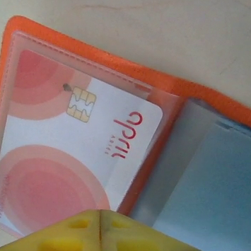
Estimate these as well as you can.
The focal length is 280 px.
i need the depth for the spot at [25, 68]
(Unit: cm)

It's roughly 8.9 centimetres from the lens.

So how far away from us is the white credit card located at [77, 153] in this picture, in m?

That's 0.099 metres.

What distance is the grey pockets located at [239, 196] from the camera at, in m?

It's roughly 0.092 metres from the lens.

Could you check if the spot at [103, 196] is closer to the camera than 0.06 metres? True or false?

False.

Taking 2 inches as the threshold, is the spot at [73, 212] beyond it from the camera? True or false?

True.

